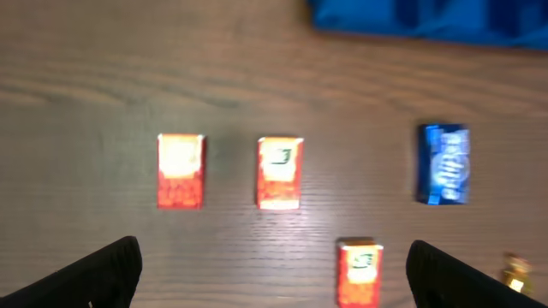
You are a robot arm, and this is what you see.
Q: To put the blue pack where the orange boxes at pixel <181, 171> is, should it go right or left in the photo?
A: left
Q: Getting the gold candy to the orange boxes at pixel <181, 171> means moving it which way on screen, right or left?
A: left
Q: which way does the blue pack move in the image to get to the gold candy, up or down?
A: down
Q: Relative to the photo, should the gold candy be pushed down or up so it arrives at the orange boxes at pixel <181, 171>?
A: up
Q: Hey, if I nudge the gripper 6.7 centimeters forward, are the fingertips going to end up short of the orange boxes at pixel <181, 171>? Answer yes or no.
A: yes
